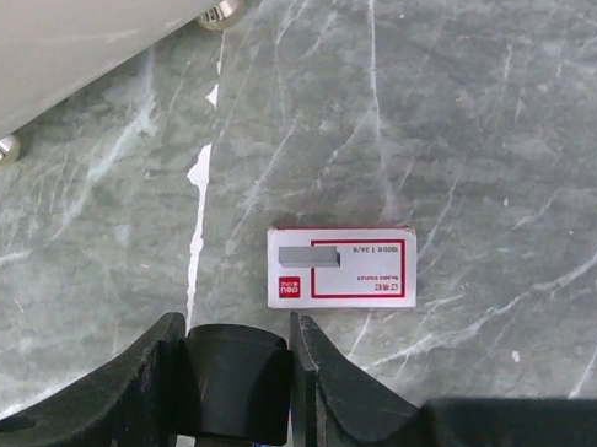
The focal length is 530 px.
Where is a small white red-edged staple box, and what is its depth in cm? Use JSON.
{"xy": [338, 267], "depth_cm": 24.6}
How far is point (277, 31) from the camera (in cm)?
25.9
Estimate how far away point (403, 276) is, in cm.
24.5
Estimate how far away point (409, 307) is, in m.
0.261
